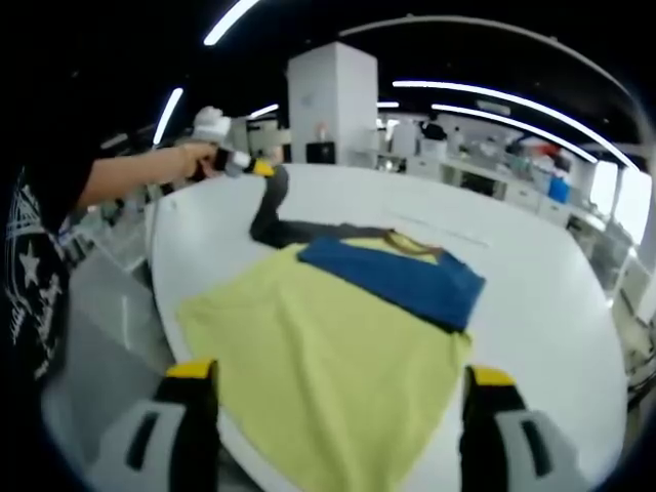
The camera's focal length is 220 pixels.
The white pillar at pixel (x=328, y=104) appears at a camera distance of 231.5 centimeters.
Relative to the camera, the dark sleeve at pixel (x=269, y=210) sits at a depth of 43.2 centimeters.
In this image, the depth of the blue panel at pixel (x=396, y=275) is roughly 33.5 centimeters.
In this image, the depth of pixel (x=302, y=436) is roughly 14.6 centimeters.
